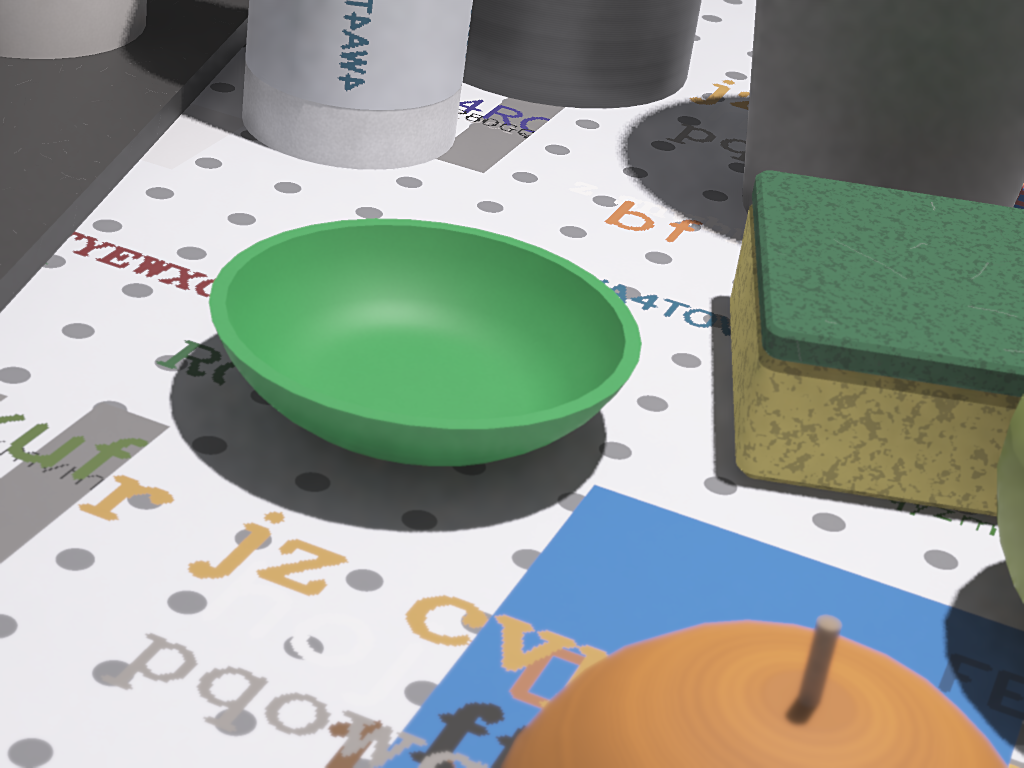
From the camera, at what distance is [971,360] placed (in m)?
0.343

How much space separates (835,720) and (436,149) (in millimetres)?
282

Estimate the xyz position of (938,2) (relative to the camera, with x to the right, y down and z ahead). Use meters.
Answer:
(0.088, -0.079, 0.403)

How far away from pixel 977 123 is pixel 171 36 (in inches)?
7.97

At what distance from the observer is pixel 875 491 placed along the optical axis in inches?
14.05

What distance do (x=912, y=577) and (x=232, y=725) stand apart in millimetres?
124

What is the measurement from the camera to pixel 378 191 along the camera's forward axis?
0.447 meters

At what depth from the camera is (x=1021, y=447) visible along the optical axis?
304mm

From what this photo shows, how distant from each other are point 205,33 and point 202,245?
106mm

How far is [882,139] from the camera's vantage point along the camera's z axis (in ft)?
1.391

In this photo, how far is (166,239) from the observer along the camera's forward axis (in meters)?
0.412

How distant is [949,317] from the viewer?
1.170ft

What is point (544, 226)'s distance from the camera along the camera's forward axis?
0.442 metres

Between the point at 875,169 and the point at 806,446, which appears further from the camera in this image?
the point at 875,169

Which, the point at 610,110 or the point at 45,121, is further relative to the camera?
the point at 610,110

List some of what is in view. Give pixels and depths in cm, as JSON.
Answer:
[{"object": "bowl", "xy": [423, 338], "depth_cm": 38.1}]

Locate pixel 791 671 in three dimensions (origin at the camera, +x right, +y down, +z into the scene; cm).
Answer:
(3.0, 3.1, 21.1)

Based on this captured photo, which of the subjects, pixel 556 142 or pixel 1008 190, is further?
pixel 556 142
